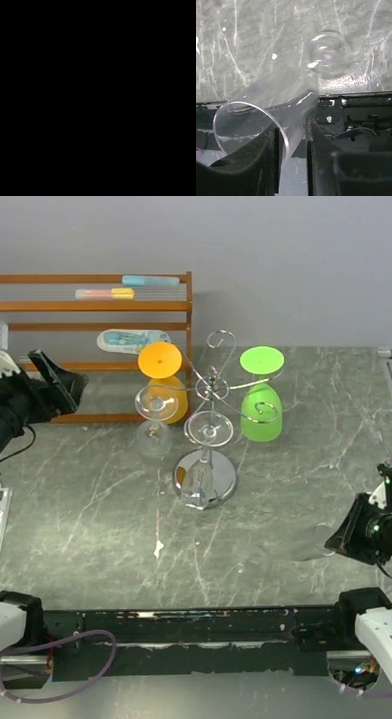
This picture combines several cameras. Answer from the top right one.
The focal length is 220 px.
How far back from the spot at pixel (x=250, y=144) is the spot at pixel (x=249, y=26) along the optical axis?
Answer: 261 mm
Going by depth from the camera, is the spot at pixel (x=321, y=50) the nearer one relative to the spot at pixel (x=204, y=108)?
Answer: yep
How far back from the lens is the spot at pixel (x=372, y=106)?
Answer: 305 mm
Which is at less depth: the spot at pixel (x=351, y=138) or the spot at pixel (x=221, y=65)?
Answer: the spot at pixel (x=351, y=138)
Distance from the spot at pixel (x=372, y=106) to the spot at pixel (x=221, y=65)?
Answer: 283 mm
